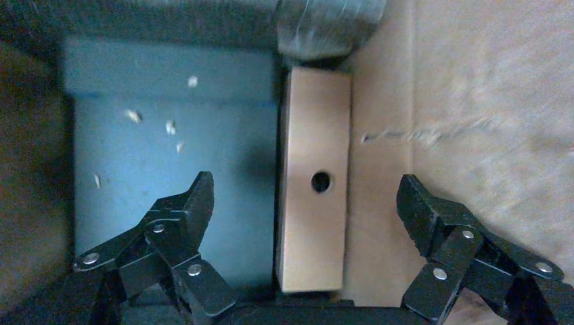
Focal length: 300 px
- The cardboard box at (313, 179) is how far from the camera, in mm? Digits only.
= 217
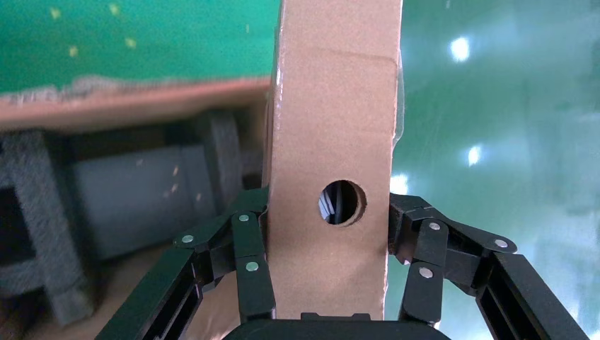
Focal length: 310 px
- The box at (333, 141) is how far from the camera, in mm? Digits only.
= 123
